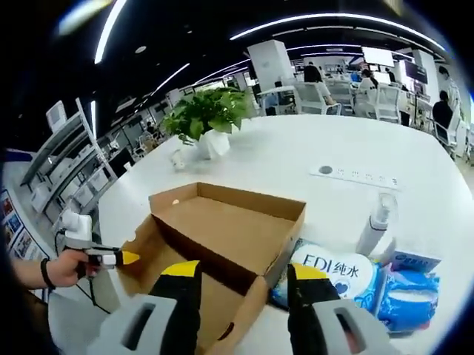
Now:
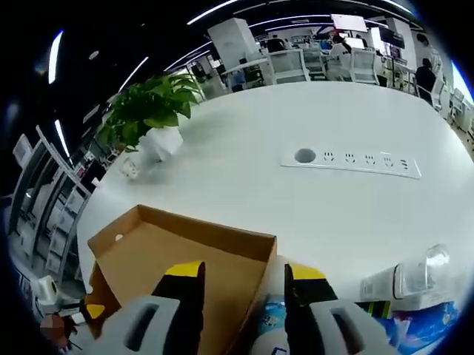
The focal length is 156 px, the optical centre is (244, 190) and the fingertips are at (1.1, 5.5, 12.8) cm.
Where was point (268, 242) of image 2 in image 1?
[299, 206]
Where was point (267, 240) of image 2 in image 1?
[299, 205]
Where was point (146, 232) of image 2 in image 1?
[197, 203]
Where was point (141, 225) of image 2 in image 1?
[195, 197]
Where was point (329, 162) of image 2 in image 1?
[340, 175]
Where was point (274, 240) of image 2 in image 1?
[304, 206]
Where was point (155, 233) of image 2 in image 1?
[206, 204]
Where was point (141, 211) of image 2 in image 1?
[199, 186]
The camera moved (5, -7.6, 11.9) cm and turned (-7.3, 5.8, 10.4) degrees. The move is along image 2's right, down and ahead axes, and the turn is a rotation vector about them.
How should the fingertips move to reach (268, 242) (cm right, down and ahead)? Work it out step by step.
Same point in image 1: (299, 206)
Lens distortion: small
With the camera's turn undone = (299, 206) rotated by (7.3, -5.8, -10.4) degrees = (282, 178)
Shift in y = 178 - 242 = -64 px
Pixels from centre = 178 - 190 = -12 px
Depth = (focal length * move down - pixels from centre * move ahead) / shift = (156 * (-7.6) - (-12) * 11.9) / (-64) = (-1185.6 - (-142.8)) / (-64) = -1042.8 / (-64) = 16.3 cm
Right of the camera: about 2.7 cm
Down from the camera: about 5.8 cm
Offset = (right, down, depth) - fingertips = (2.7, 5.8, 16.3) - (1.1, 5.5, 12.8) = (1.6, 0.3, 3.5) cm
Between the fingers? no
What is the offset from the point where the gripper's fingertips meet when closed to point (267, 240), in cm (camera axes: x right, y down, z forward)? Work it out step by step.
Same point in image 1: (299, 205)
Lens distortion: small
With the camera's turn undone = (299, 205) rotated by (7.3, -5.8, -10.4) degrees = (282, 177)
Shift in y = 177 - 240 = -63 px
Pixels from centre = 177 - 190 = -13 px
Depth = (focal length * move down - pixels from centre * move ahead) / shift = (156 * (-7.6) - (-13) * 11.9) / (-63) = (-1185.6 - (-154.7)) / (-63) = -1030.9 / (-63) = 16.4 cm
Right of the camera: about 2.6 cm
Down from the camera: about 5.6 cm
Offset = (right, down, depth) - fingertips = (2.6, 5.6, 16.4) - (1.1, 5.5, 12.8) = (1.5, 0.1, 3.6) cm
Between the fingers? no
